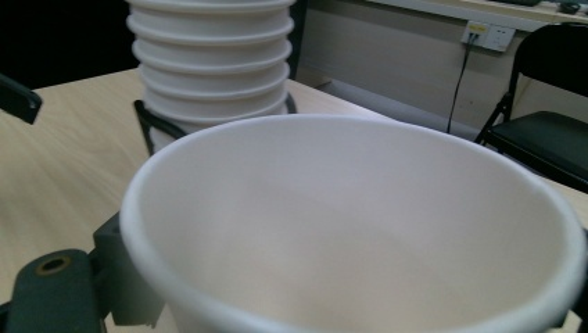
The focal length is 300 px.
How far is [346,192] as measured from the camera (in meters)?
0.121

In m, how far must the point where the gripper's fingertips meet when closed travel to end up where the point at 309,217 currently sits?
0.018

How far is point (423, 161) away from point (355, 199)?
3.0cm

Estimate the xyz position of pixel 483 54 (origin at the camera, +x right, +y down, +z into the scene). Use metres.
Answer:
(0.806, -0.473, 1.271)

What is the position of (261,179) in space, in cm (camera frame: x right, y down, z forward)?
(-1.2, 0.5, 10.9)

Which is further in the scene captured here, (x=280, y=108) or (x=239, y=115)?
(x=280, y=108)

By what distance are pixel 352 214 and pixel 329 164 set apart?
2.2 cm

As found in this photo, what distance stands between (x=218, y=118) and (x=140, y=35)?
2.06 inches

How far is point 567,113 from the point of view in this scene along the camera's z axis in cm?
117.5

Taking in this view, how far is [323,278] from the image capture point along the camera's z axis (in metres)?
0.128

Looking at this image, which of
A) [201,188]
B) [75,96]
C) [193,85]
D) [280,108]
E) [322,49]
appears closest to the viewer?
[201,188]

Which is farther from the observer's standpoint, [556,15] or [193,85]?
[556,15]

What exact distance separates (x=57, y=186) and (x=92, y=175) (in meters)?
0.031

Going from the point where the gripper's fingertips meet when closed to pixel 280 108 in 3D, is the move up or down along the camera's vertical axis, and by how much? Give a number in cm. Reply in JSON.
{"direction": "up", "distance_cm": 4.1}

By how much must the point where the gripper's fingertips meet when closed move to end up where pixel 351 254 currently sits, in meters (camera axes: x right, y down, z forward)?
(0.015, 0.030, 0.012)

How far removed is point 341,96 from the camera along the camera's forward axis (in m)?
1.825

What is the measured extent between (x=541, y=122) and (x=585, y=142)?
141mm

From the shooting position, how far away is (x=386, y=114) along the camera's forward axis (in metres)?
1.686

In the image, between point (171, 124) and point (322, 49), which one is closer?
point (171, 124)

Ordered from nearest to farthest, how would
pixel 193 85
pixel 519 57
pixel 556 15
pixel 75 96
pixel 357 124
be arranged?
pixel 357 124, pixel 193 85, pixel 75 96, pixel 519 57, pixel 556 15

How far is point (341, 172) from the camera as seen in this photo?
12.2cm

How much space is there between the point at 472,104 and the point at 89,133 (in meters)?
1.495

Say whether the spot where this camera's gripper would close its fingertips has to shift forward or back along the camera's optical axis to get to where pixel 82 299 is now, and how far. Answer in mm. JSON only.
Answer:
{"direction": "back", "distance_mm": 60}

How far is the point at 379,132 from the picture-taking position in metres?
0.117

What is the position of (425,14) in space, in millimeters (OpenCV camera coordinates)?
(589, -678, 1341)

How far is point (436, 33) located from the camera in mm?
1344

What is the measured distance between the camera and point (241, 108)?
16.0 centimetres
